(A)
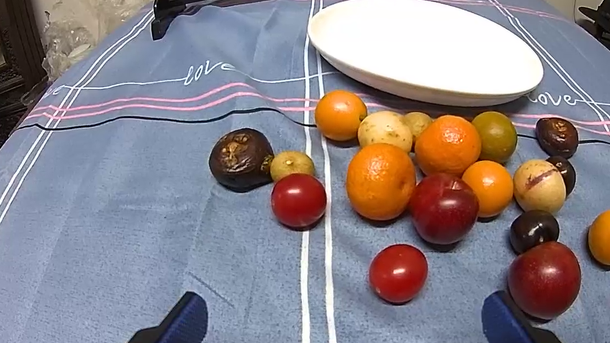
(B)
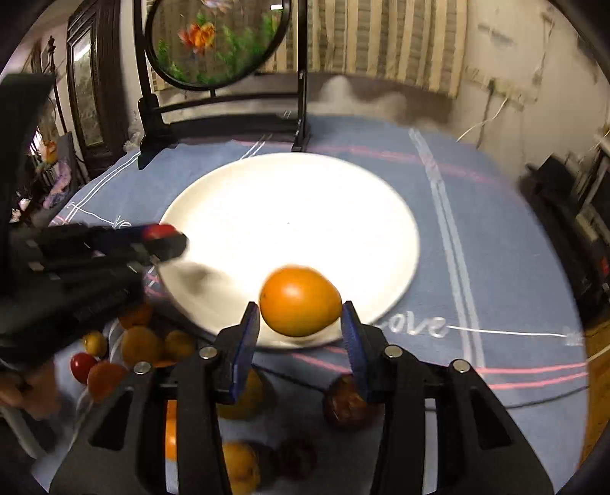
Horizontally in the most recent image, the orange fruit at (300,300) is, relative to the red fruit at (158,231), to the right.
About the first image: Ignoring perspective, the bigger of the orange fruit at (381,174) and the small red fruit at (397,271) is the orange fruit.
